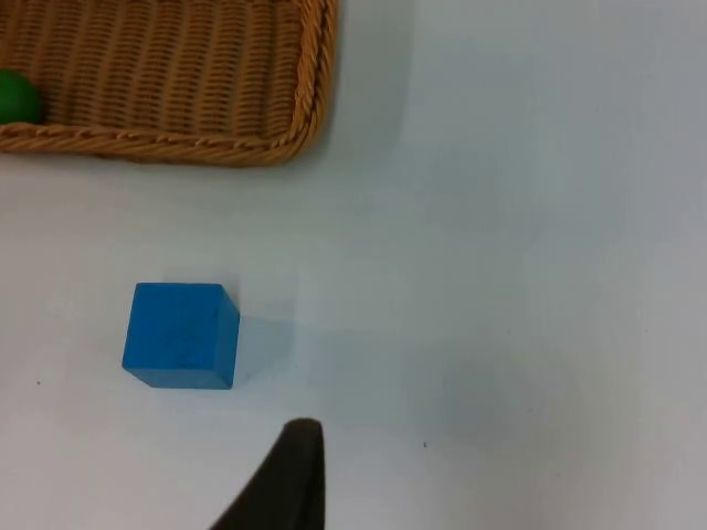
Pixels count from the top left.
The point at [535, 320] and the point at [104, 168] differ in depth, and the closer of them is the point at [535, 320].
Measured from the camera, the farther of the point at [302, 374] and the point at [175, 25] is the point at [175, 25].
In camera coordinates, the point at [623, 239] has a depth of 42.3 cm.
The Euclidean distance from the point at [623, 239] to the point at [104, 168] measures 34.8 cm.
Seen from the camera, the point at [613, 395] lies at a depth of 38.7 cm.
